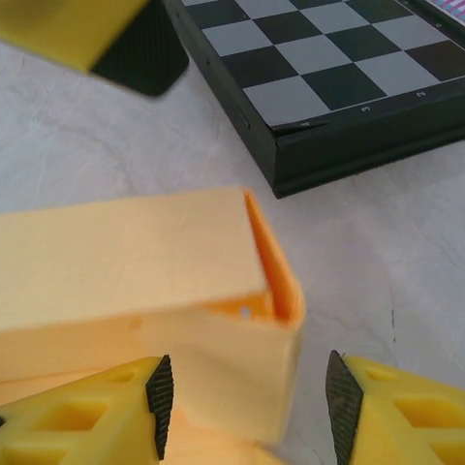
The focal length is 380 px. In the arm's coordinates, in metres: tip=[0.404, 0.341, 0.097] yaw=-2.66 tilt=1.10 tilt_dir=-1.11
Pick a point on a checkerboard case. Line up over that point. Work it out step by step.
Checkerboard case: at (356, 77)
Going straight down, the gripper lands at: (242, 434)
Error right in the image ≈ 0.071 m
Error up in the image ≈ 0.196 m
Image right, in the arm's axes = (cos(yaw), sin(yaw)) = (cos(-2.66), sin(-2.66)) = (-0.886, -0.463)
Image up, in the arm's axes = (-sin(yaw), cos(yaw)) = (0.463, -0.886)
Move = error right * image right + error up * image up = 0.071 * (-0.886, -0.463) + 0.196 * (0.463, -0.886) = (0.028, -0.207) m
New position = tip + move = (0.404, 0.341) + (0.028, -0.207) = (0.432, 0.134) m
Distance to move = sqrt(0.028^2 + (-0.207)^2) = 0.209 m
Lined up to begin with (within 0.02 m)? 0.209 >= 0.02, so no
